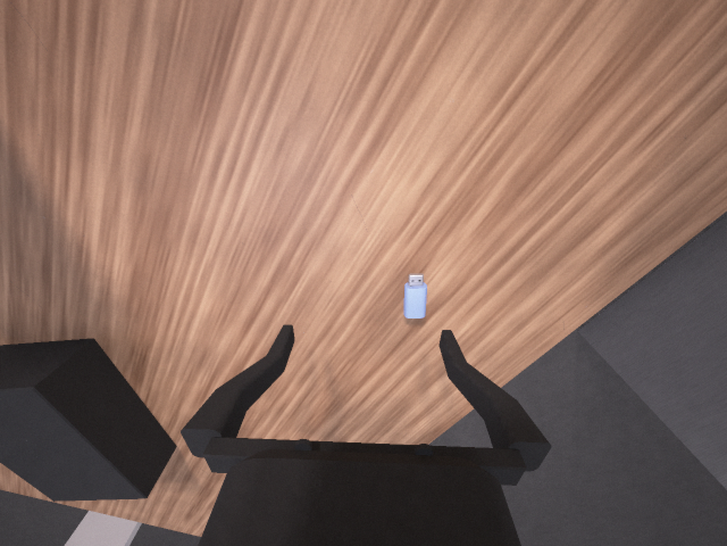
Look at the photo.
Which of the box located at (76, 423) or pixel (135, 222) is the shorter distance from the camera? pixel (135, 222)
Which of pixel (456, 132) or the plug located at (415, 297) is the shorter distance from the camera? pixel (456, 132)
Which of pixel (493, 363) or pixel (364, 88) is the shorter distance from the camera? pixel (364, 88)
